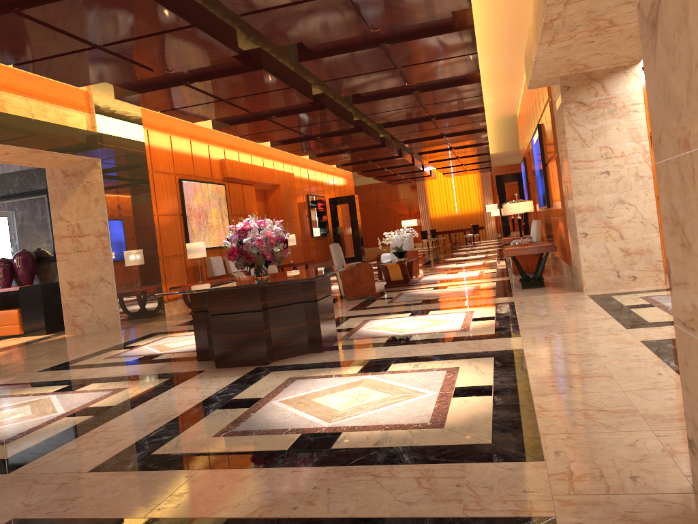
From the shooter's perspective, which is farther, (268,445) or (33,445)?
(33,445)

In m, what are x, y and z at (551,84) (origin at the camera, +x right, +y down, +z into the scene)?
(2.69, -2.03, 8.01)

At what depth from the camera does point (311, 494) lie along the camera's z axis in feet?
8.37

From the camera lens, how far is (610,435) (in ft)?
9.19

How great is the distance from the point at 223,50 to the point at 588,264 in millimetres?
5100

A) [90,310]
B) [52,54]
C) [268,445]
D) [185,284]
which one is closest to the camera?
[268,445]

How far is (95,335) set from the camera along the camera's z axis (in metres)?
9.35

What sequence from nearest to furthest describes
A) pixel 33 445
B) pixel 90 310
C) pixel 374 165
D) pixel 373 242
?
pixel 33 445
pixel 90 310
pixel 374 165
pixel 373 242

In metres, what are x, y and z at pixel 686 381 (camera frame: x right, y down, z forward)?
(1.21, 0.52, 2.16)

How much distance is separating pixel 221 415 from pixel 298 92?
609cm

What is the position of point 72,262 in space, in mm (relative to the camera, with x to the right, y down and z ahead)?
(-4464, 396, 9754)

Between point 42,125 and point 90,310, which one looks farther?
point 90,310

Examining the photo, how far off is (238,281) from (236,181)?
9.01m

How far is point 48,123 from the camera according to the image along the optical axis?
851 centimetres

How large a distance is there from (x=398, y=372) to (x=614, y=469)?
2.23 m

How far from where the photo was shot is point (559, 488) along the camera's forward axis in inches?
91.7

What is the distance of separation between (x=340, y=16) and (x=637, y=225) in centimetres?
440

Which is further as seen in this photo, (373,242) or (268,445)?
(373,242)

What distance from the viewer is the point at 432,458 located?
2.78m

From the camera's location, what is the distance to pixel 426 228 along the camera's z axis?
3248cm

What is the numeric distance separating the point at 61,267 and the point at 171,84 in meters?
3.87

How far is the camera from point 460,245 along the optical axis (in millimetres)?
28178

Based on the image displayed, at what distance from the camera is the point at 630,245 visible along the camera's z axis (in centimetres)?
746
